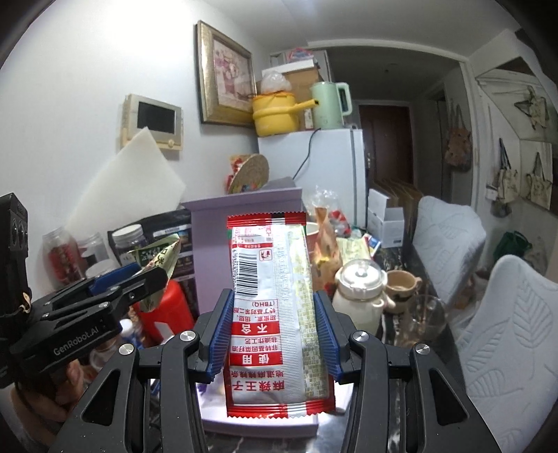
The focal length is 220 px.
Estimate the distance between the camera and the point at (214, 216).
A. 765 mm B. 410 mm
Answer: B. 410 mm
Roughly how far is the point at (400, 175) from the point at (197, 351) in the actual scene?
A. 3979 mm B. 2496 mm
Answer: A. 3979 mm
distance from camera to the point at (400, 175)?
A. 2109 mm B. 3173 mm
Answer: B. 3173 mm
